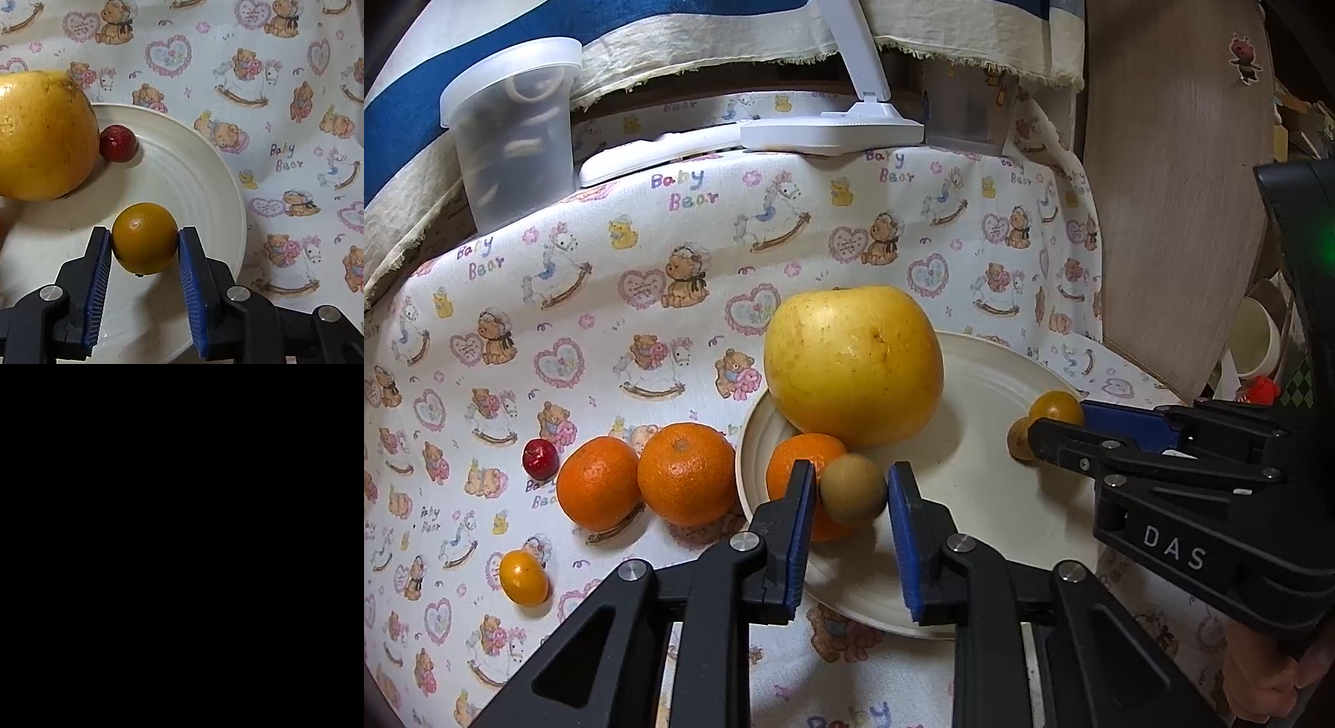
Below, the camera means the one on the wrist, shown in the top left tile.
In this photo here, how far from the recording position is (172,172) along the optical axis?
20.0cm

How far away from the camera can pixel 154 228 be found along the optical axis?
11.8 cm

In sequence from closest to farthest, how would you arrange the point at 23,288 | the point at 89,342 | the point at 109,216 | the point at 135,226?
1. the point at 89,342
2. the point at 135,226
3. the point at 23,288
4. the point at 109,216

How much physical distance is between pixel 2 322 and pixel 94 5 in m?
0.207

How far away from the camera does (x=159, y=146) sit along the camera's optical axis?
0.209 meters

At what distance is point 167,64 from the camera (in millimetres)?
225

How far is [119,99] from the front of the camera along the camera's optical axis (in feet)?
0.781

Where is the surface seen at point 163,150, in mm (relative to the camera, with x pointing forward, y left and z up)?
(208, 13, 21)

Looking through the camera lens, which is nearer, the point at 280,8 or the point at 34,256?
the point at 34,256

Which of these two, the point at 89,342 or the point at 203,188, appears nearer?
the point at 89,342

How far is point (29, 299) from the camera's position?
0.240 ft

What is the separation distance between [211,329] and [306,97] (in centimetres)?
21.4

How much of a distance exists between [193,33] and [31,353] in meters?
0.224

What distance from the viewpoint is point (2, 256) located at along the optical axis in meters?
0.157

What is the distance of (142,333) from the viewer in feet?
0.436

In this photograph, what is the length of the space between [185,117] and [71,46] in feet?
0.353

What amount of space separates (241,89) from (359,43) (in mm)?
134

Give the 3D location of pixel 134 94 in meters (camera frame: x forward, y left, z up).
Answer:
(0.237, 0.038, 0.071)

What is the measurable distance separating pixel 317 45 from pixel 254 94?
0.073m

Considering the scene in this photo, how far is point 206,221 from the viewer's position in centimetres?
17.4

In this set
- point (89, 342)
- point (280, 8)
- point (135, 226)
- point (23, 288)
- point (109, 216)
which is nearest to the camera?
point (89, 342)

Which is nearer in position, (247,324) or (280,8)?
(247,324)

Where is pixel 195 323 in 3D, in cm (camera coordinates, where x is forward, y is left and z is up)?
(8.1, -0.5, -4.1)
